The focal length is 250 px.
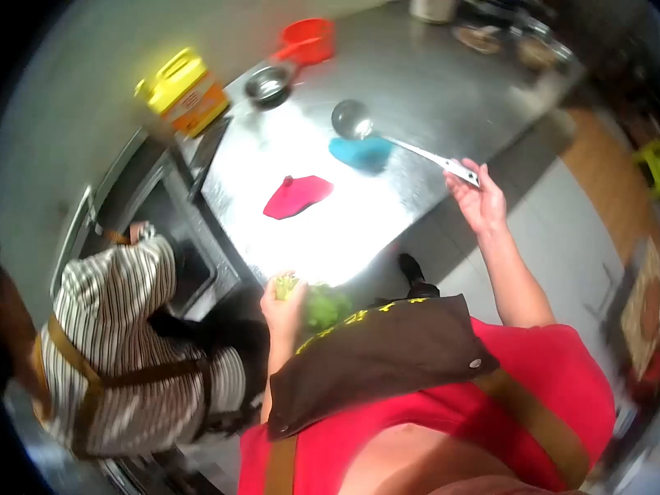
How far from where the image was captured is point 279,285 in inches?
15.63

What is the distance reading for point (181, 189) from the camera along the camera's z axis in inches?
26.93

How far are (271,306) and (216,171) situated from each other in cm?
48.2

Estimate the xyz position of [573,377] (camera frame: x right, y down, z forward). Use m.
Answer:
(0.208, 0.113, 0.119)

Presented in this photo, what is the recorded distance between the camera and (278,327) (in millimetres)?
386

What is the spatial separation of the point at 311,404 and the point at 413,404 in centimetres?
10.8

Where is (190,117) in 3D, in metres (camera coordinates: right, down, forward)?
(-0.443, -0.400, 0.622)

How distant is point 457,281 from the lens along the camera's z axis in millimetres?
1151

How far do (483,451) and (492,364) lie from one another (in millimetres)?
85

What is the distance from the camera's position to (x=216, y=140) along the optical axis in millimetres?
688

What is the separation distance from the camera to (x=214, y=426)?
43.7 centimetres

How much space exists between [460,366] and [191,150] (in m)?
0.877

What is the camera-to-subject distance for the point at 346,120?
1.479ft

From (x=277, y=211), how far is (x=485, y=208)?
0.462 meters

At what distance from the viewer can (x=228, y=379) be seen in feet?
1.647

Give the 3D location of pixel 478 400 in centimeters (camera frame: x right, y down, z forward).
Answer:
(11.5, 12.2, 14.9)

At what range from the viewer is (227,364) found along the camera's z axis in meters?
0.522
